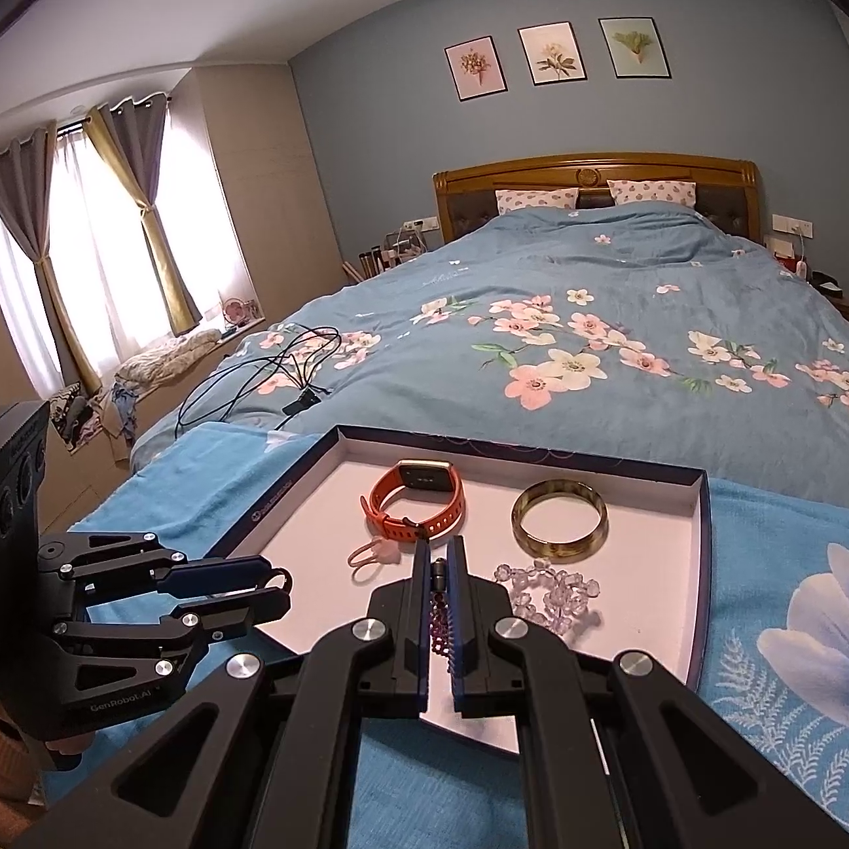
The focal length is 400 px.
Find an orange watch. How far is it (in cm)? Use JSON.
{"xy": [438, 476], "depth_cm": 28.6}
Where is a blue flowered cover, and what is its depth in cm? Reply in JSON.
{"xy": [630, 329], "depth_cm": 67.0}
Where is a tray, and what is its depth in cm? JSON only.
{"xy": [652, 562], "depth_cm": 20.6}
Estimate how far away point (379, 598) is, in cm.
9.2
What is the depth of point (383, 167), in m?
2.130
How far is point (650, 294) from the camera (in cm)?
81.8
